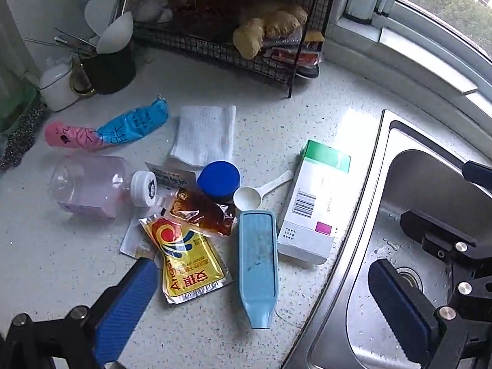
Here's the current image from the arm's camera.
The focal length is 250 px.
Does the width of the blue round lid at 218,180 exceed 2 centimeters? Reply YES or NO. YES.
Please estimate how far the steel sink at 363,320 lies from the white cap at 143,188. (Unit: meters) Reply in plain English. From the steel sink at 363,320 to the white cap at 143,188 it is 0.268 meters.
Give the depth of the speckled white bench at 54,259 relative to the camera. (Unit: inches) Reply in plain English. The z-distance from the camera to the speckled white bench at 54,259 is 8.5 inches.
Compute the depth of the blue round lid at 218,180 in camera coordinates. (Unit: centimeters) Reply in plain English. The blue round lid at 218,180 is at a depth of 26.1 centimeters.
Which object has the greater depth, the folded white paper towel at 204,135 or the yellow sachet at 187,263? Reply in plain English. Checking the folded white paper towel at 204,135 against the yellow sachet at 187,263, the farther from the camera turns out to be the folded white paper towel.
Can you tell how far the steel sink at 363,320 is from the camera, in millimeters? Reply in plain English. In camera coordinates, the steel sink at 363,320 has a depth of 224 millimeters.
